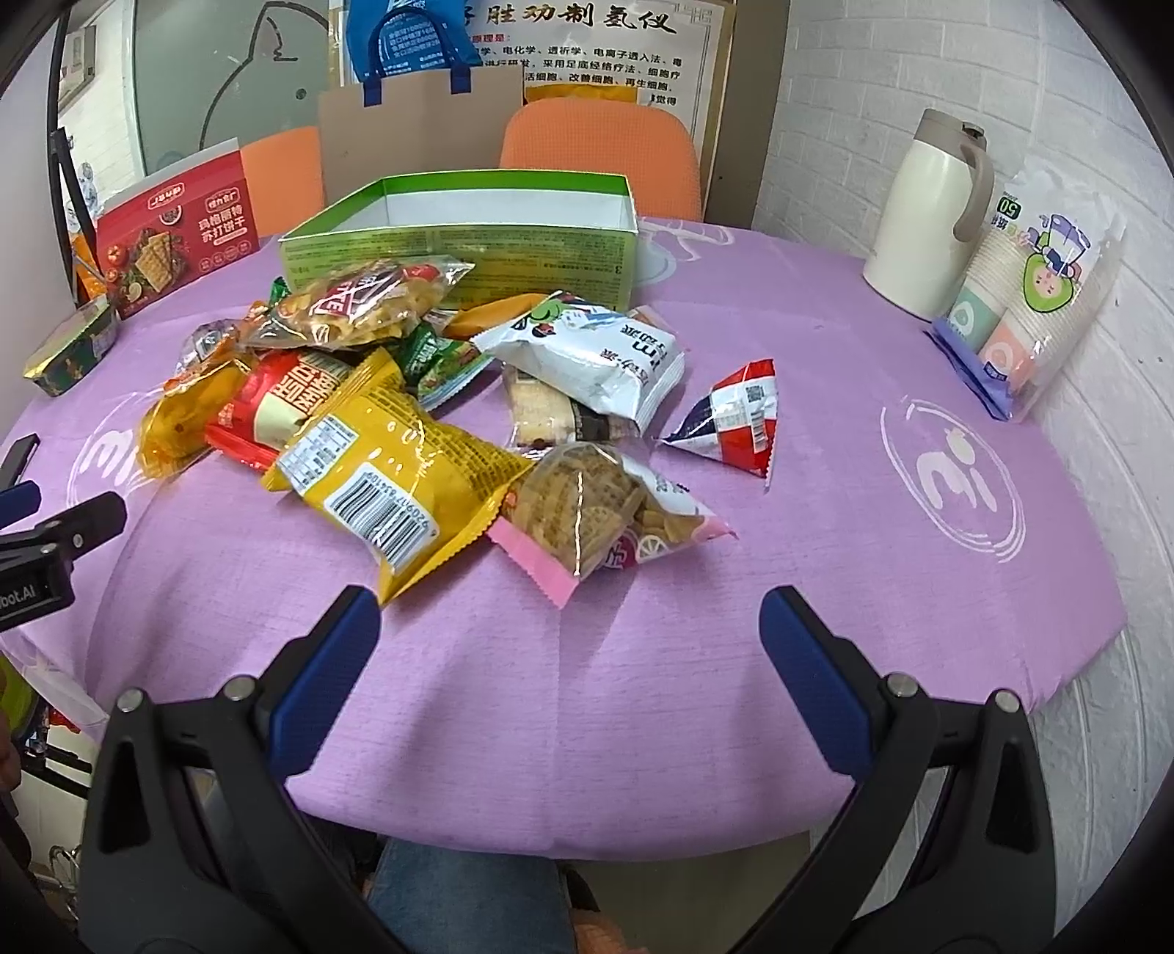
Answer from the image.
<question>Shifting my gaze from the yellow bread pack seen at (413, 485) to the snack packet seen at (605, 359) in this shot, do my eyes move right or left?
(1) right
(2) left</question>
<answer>1</answer>
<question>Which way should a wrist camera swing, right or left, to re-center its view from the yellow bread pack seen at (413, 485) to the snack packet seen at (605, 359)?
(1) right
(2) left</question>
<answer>1</answer>
